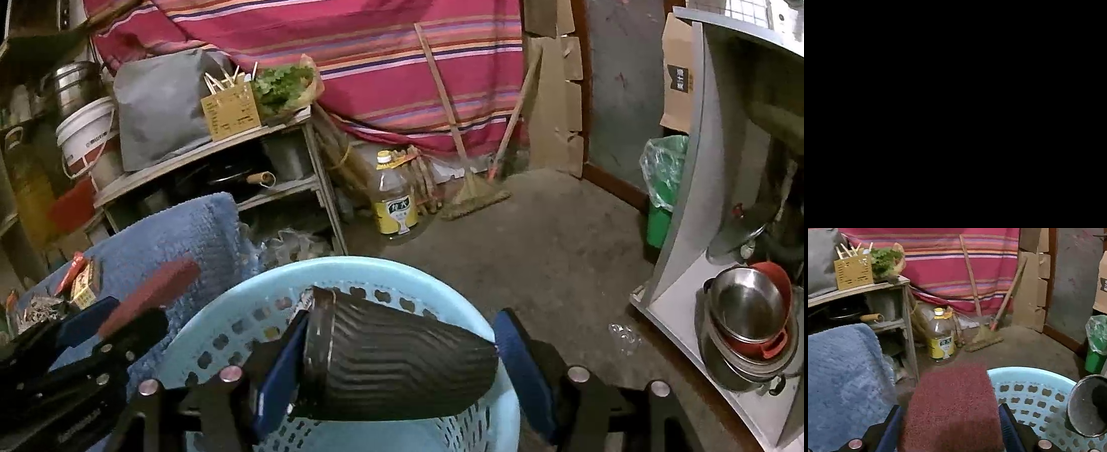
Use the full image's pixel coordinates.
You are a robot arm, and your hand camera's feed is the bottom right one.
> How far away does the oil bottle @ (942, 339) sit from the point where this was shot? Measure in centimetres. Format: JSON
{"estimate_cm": 106.3}
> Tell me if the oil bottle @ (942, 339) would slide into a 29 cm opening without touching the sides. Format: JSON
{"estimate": true}
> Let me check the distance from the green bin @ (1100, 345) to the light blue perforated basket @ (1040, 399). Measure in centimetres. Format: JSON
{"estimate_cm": 74.4}
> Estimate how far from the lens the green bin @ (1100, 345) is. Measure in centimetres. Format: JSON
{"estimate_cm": 68.7}
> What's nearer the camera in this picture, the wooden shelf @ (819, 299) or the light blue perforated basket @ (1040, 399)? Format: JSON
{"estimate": "light blue perforated basket"}
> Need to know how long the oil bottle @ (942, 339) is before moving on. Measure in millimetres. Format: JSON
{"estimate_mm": 319}
